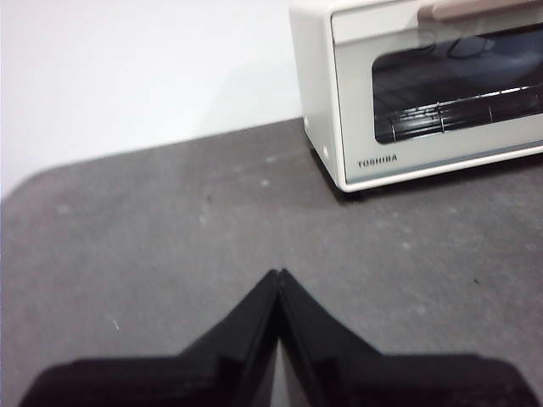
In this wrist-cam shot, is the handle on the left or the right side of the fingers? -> right
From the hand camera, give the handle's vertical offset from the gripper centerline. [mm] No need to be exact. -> 106 up
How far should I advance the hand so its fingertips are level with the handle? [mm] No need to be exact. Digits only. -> 238
